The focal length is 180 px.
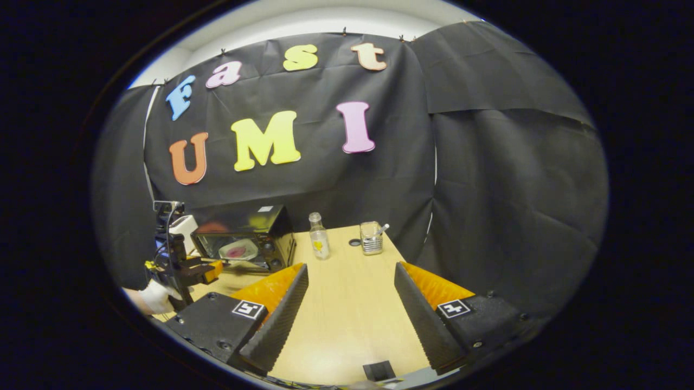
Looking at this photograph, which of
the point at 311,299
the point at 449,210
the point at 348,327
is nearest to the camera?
the point at 348,327

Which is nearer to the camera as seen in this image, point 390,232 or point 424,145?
point 424,145

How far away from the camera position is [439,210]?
938mm

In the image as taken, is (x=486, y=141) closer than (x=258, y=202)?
Yes

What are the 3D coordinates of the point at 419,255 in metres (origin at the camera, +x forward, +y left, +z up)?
(1.112, -0.522, -0.462)

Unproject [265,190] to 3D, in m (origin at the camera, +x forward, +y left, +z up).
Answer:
(0.816, 0.415, 0.052)

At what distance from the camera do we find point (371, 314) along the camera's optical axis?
0.344 metres

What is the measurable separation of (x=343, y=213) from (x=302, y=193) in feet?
0.801

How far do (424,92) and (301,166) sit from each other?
0.866 m

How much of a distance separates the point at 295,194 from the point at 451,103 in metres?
0.975

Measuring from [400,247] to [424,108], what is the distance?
3.250ft

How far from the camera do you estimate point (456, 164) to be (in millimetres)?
747

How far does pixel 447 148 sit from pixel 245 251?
3.477 ft

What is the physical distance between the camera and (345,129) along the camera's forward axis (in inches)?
31.20

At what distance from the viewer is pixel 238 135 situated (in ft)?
2.336

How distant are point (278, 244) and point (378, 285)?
0.335 meters

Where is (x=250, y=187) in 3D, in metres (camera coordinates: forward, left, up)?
(0.795, 0.501, 0.072)

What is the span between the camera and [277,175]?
807 millimetres

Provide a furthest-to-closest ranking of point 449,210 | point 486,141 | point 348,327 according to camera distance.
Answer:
point 449,210
point 486,141
point 348,327

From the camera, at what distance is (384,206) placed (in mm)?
934

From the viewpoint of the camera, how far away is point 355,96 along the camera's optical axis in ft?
2.463

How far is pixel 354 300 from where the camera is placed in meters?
0.398

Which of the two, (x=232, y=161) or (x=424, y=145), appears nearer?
(x=232, y=161)
